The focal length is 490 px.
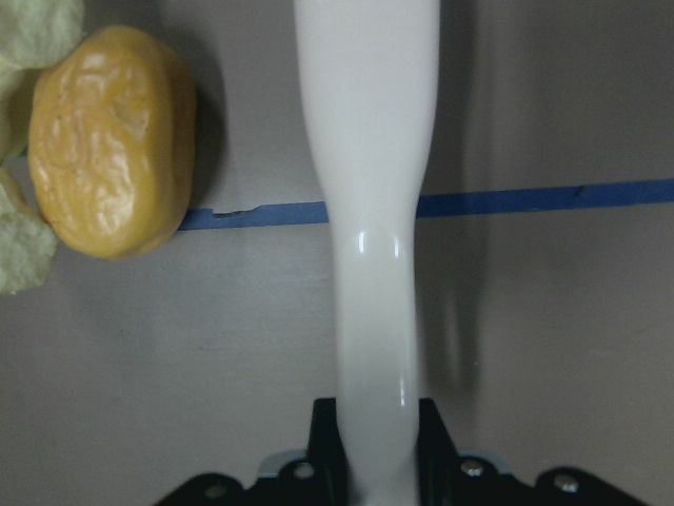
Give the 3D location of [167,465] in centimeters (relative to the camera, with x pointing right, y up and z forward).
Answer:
(-9.1, -11.2, 26.0)

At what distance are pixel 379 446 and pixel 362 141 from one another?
83 mm

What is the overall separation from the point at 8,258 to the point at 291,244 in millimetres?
111

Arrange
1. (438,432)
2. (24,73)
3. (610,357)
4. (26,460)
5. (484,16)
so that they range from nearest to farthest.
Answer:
1. (438,432)
2. (24,73)
3. (484,16)
4. (610,357)
5. (26,460)

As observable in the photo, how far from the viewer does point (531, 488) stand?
0.369 ft

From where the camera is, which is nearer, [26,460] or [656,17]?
[656,17]

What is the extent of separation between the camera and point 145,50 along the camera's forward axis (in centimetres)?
17.9

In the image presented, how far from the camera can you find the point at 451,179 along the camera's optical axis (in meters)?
0.218

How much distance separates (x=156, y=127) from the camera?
0.181m

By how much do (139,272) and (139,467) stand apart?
0.354 ft

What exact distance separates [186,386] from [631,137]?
0.778 feet

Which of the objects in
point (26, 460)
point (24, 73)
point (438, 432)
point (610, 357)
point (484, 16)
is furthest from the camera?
point (26, 460)

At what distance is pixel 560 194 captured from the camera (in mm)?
215

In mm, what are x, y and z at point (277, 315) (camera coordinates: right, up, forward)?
(-29, -30, 238)

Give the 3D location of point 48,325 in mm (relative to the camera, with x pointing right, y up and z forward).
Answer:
(-148, -36, 249)

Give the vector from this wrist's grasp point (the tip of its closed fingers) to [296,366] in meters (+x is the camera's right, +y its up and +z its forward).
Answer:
(-0.033, 0.002, 0.082)

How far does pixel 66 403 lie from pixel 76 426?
1.4 centimetres

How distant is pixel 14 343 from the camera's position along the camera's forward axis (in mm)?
253

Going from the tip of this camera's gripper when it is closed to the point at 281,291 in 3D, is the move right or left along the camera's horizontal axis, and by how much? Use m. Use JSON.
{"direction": "left", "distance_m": 0.039}

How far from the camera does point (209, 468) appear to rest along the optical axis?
258 millimetres

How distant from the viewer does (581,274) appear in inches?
8.70

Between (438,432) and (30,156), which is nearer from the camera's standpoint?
(438,432)

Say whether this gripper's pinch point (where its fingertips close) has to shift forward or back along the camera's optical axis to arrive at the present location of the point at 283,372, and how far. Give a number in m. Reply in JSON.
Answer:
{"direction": "forward", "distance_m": 0.083}

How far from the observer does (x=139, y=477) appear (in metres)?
0.263

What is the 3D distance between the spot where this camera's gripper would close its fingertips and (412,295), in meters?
0.053

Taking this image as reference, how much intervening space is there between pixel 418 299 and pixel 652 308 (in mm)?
105

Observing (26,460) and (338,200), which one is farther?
(26,460)
